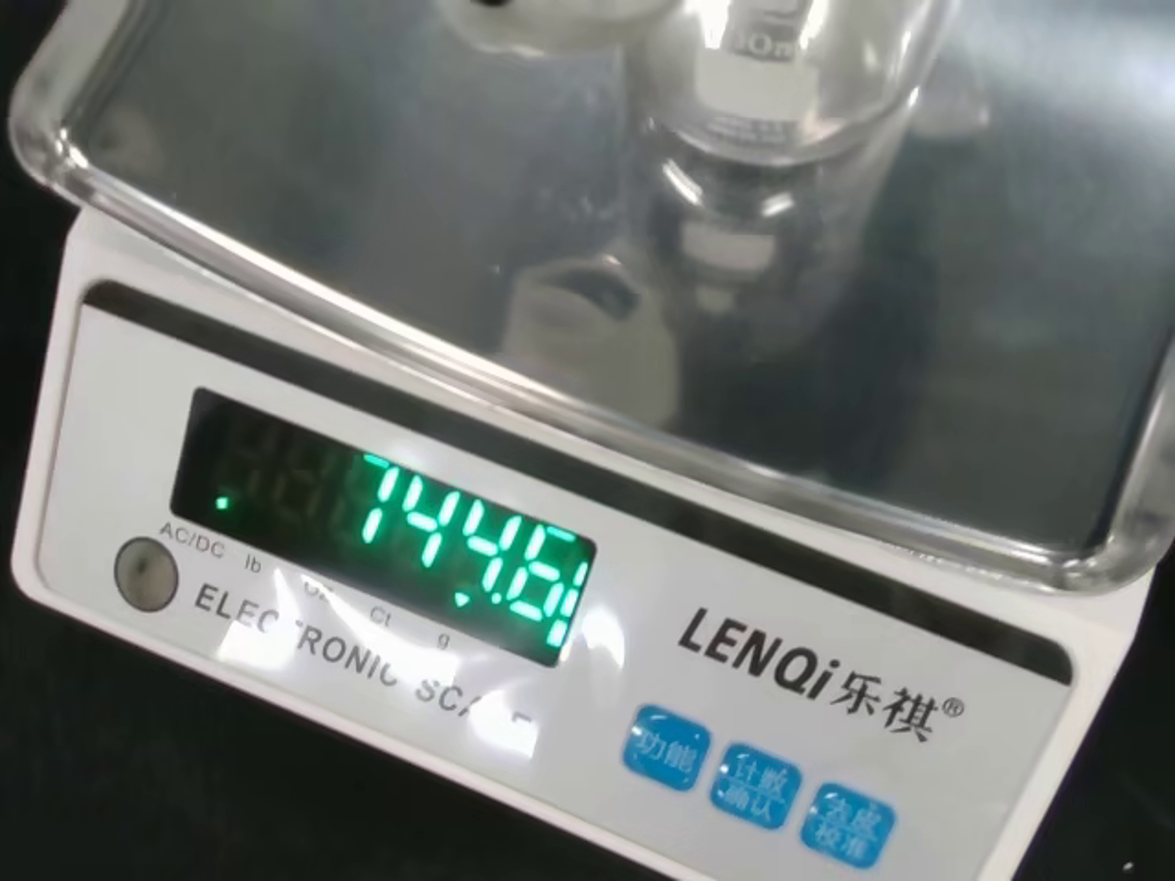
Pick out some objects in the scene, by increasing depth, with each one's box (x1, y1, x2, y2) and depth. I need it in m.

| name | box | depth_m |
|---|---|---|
| clear glass beaker | [626, 0, 957, 167] | 0.182 |
| white electronic scale | [11, 0, 1175, 881] | 0.191 |

